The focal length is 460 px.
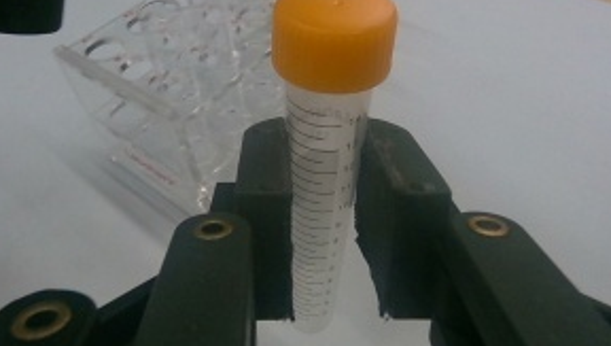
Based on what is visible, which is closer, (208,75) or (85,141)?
(208,75)

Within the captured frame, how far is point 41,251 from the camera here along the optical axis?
0.217 meters

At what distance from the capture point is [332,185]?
92mm

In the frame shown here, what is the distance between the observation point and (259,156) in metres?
0.084

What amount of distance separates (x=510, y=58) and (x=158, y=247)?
0.787 feet

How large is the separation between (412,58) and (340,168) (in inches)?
9.04

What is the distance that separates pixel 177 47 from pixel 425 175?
15.4 centimetres

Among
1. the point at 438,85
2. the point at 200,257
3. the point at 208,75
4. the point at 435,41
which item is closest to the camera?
the point at 200,257

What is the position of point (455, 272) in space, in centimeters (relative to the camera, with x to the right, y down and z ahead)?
(2.3, 1.5, 7.3)

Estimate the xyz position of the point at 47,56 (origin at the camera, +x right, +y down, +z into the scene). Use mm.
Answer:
(-181, -82, 313)

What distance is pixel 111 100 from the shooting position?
194 mm

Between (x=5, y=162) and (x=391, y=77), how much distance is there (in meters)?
0.231

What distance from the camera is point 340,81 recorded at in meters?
0.069

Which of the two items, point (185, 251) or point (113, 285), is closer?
point (185, 251)

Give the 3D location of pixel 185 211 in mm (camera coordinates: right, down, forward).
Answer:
(-60, 19, 229)

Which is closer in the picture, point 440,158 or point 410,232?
point 410,232

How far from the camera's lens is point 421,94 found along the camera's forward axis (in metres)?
0.277

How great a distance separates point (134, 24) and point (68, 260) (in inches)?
4.57

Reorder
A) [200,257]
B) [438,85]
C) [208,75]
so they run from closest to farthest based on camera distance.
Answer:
[200,257] → [208,75] → [438,85]

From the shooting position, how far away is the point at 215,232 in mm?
74

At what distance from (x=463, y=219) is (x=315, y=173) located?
28mm

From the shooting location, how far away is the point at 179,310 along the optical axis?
0.057 metres

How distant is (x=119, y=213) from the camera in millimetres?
229
